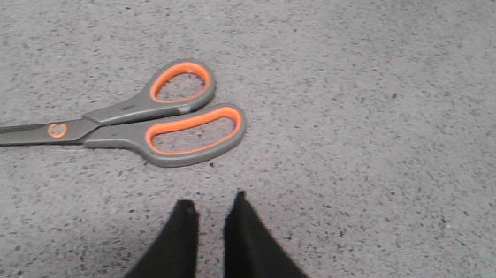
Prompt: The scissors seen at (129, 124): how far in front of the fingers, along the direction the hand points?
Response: 6.3 in

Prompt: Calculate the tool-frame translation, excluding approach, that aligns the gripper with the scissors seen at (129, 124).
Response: left 2.0 in and down 1.4 in

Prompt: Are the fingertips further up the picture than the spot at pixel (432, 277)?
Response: yes

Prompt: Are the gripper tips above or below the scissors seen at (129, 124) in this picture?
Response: below

